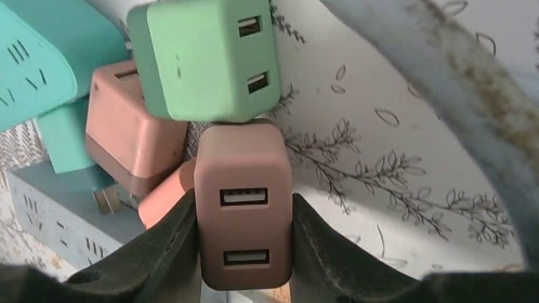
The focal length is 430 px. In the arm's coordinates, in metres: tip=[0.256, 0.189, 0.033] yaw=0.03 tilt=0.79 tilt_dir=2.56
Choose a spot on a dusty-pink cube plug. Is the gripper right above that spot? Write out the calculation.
Dusty-pink cube plug: pixel (241, 219)
Where the gripper would land: (283, 177)
Gap right in the image: about 0.019 m (as if seen from straight overhead; perspective puts the point's pixel left of the landing spot)
Gap up in the image: about 0.015 m (as if seen from straight overhead; perspective puts the point's pixel below the landing spot)
Image right, in the arm's axes = (cos(yaw), sin(yaw)) = (cos(0.03), sin(0.03)) = (1.000, 0.030)
Image up, in the arm's axes = (-sin(yaw), cos(yaw)) = (-0.030, 1.000)
Move = gap right * image right + gap up * image up = 0.019 * (1.000, 0.030) + 0.015 * (-0.030, 1.000) = (0.019, 0.016) m
New position = tip + move = (0.256, 0.189) + (0.019, 0.016) = (0.275, 0.205) m
Length of the move = sqrt(0.019^2 + 0.016^2) = 0.025 m
Lined up (within 0.02 m)? 0.025 >= 0.02, so no
